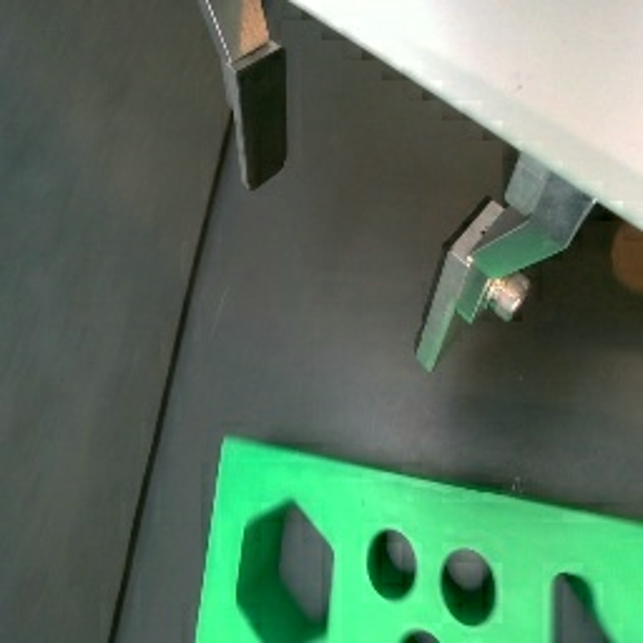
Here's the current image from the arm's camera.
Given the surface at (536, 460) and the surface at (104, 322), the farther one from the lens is the surface at (104, 322).
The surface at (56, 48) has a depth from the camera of 25.6 cm.
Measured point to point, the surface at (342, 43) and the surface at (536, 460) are 25.1 cm apart.
